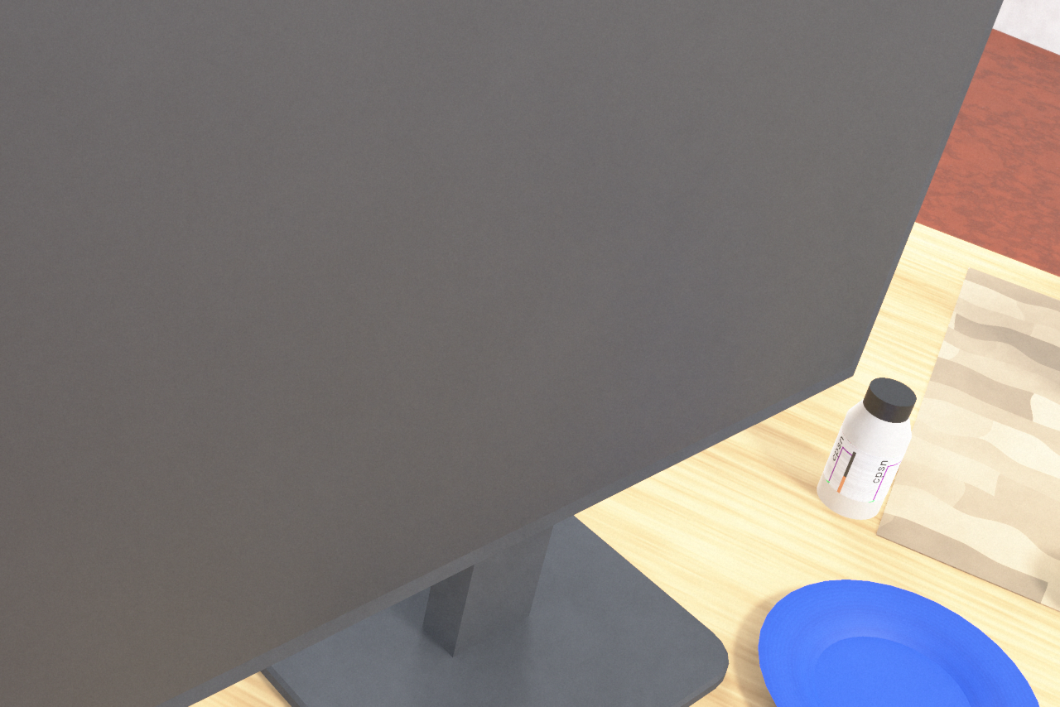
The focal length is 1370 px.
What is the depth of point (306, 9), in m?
0.403
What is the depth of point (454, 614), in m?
0.695
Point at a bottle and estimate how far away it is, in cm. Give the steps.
Position in the image: (868, 450)
Endpoints: (841, 514), (898, 381)
Apparent size = √((898 − 841)² + (514 − 381)²) = 145 px
Real size ≈ 9.4 cm
Depth = focal length × real size ÷ apparent size = 1370 × 9.4 ÷ 145 = 88.8 cm
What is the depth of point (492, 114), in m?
0.485
